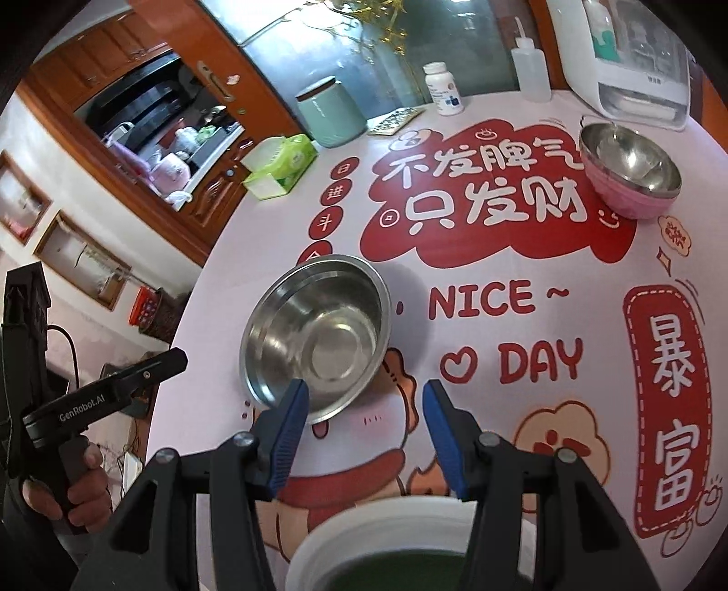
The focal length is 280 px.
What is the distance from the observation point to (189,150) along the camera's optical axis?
1.14 meters

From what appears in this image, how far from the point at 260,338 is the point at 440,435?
0.692 ft

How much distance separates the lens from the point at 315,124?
45.1 centimetres

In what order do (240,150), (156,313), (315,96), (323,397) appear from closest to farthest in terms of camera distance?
(323,397)
(315,96)
(156,313)
(240,150)

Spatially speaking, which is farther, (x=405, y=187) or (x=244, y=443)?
(x=405, y=187)

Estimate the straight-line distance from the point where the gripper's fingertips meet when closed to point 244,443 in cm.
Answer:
6.7

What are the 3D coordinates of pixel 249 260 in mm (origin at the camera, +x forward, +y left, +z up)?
(419, 188, 86)

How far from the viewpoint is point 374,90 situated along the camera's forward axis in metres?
0.47

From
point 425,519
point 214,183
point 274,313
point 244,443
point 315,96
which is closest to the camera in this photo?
point 244,443

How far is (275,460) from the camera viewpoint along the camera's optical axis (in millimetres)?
74

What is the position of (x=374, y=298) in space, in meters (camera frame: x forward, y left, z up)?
(0.225, -0.007, 0.012)

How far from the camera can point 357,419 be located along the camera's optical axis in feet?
0.72

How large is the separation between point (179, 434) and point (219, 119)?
6.317ft

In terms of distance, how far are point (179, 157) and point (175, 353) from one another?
5.051 feet

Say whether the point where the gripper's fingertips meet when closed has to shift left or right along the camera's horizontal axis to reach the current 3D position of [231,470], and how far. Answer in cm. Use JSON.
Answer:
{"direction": "left", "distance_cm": 3.8}

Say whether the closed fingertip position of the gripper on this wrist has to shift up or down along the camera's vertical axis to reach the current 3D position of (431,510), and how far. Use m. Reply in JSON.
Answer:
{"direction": "down", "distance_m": 0.094}

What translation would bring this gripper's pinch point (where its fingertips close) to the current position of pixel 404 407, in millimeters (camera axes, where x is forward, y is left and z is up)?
(80, -30, -38)

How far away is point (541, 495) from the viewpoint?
0.200 feet

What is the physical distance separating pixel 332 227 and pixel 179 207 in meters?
1.11

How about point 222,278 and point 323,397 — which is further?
point 222,278

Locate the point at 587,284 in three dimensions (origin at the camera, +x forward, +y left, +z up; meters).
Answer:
(0.180, -0.189, 0.024)

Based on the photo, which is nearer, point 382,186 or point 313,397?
point 313,397

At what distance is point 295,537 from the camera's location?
18.5cm

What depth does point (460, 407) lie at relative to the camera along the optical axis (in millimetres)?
190

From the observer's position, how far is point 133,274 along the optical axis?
1.12 meters

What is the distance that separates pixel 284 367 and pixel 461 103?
1.657 feet

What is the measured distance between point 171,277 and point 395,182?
149.3 cm
